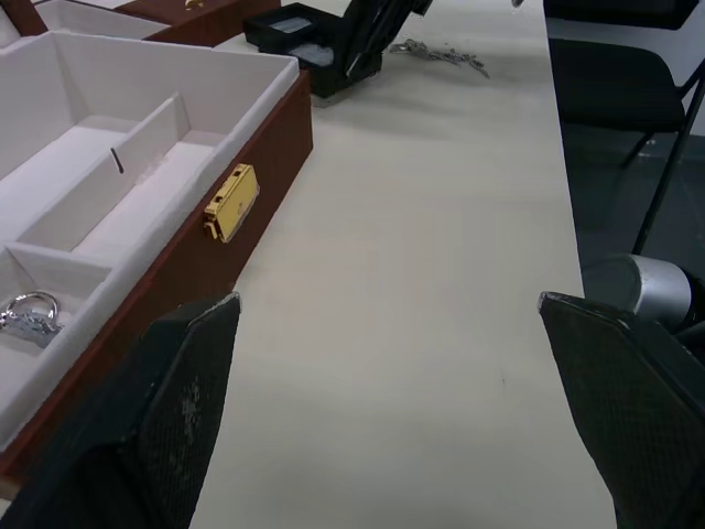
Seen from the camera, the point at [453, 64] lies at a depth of 0.373 m.
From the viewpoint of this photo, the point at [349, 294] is 0.199 m away.
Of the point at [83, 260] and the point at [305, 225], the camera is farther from the point at [305, 225].
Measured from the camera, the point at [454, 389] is 0.166 m away.
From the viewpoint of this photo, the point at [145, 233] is 0.144 m away.
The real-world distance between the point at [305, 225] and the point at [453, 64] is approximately 0.236 m.
